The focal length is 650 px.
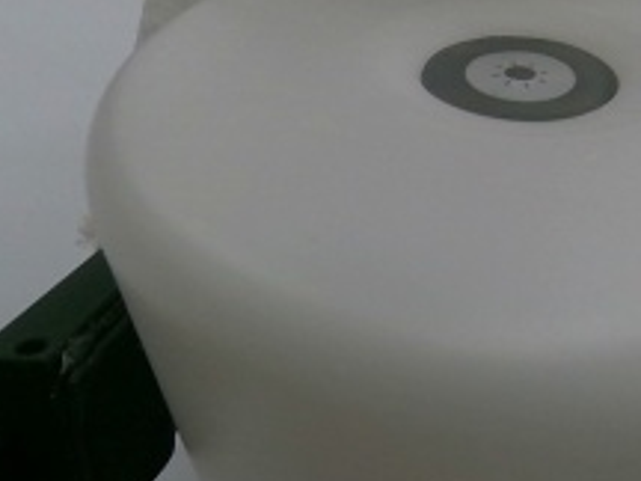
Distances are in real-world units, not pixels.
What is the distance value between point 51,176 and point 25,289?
0.201 feet

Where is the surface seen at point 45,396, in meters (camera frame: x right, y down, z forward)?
(-0.028, 0.016, 0.071)

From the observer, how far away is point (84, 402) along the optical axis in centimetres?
7.3

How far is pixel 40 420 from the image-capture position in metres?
0.07

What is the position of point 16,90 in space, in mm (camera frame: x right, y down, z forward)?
(-132, -66, 306)

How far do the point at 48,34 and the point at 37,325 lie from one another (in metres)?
0.32

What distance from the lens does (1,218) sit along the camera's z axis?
24.7 centimetres

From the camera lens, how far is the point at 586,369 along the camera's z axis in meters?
0.04

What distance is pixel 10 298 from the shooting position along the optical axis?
22.2 cm

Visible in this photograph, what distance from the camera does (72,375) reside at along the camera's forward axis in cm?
7.2

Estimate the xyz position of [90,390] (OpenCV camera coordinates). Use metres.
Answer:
(-0.024, 0.016, 0.074)

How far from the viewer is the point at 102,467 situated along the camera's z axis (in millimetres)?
78

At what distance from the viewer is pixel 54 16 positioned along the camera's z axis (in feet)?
1.20

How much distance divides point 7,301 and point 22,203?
49mm

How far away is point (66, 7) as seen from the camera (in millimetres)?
379
